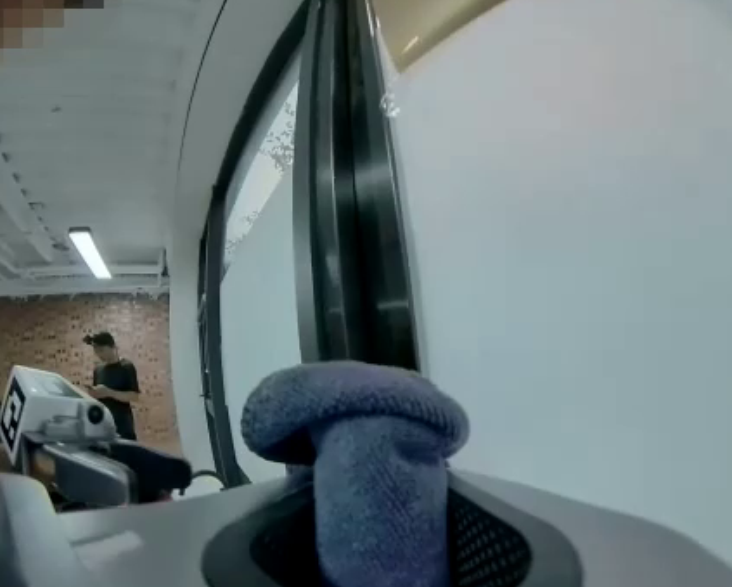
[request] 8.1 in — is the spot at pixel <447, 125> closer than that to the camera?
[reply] no
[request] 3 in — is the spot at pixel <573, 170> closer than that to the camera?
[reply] no
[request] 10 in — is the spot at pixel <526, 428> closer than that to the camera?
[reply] yes
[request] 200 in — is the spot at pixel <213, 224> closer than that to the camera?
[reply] yes
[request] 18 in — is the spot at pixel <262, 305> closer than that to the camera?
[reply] no
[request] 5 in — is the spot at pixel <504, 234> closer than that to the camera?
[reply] no
